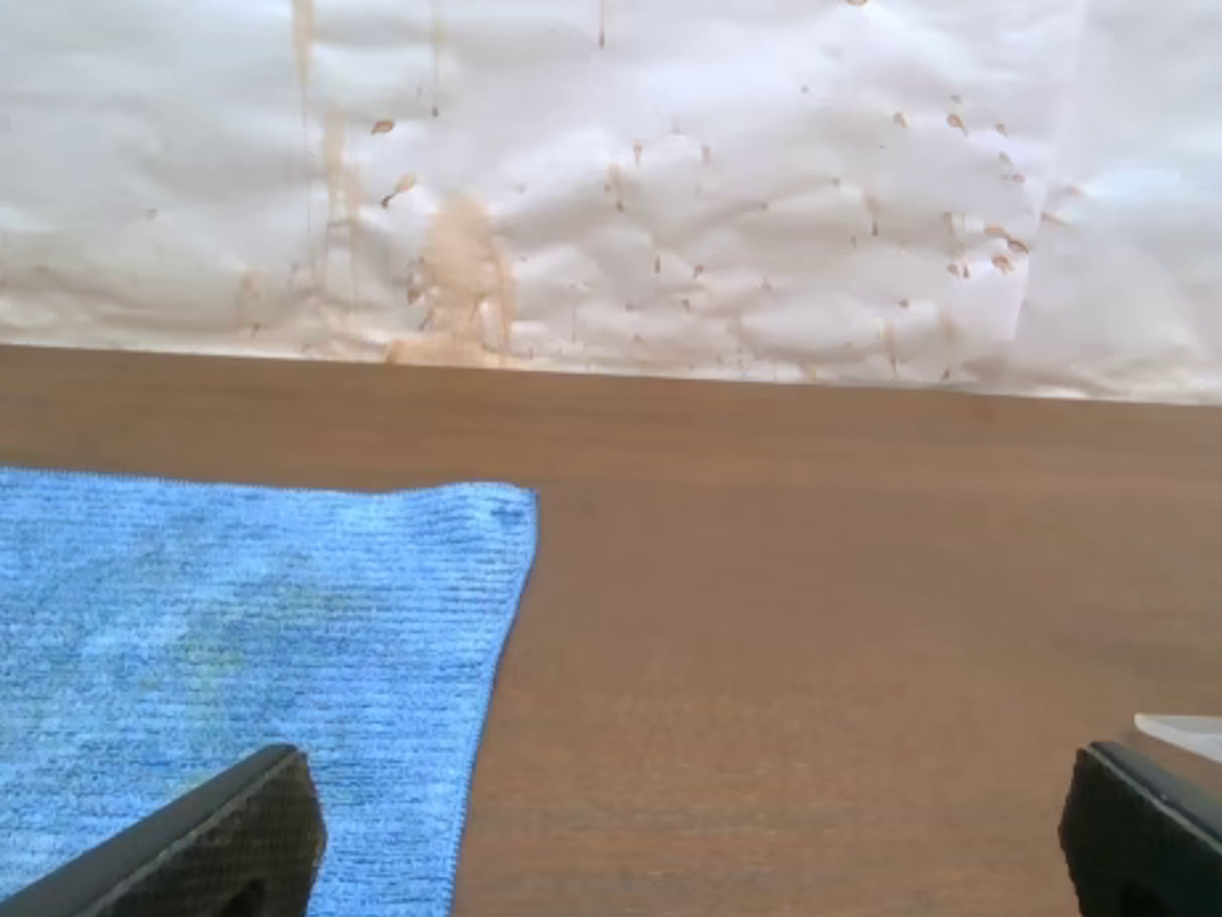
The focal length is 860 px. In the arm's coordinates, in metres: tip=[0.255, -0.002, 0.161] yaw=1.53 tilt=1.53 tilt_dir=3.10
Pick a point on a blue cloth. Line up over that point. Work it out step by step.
Blue cloth: pixel (115, 626)
Where the gripper would land: below the image
Gap right in the image: about -0.233 m
Gap up in the image: about 0.198 m
Image right, in the arm's axes = (cos(yaw), sin(yaw)) = (cos(1.53), sin(1.53)) = (0.041, 0.999)
Image up, in the arm's axes = (-sin(yaw), cos(yaw)) = (-0.999, 0.041)
Move = gap right * image right + gap up * image up = -0.233 * (0.041, 0.999) + 0.198 * (-0.999, 0.041) = (-0.207, -0.225) m
New position = tip + move = (0.255, -0.002) + (-0.207, -0.225) = (0.048, -0.227) m
Distance to move = sqrt((-0.207)^2 + (-0.225)^2) = 0.306 m
Lined up to begin with (within 0.02 m)? 0.306 >= 0.02, so no
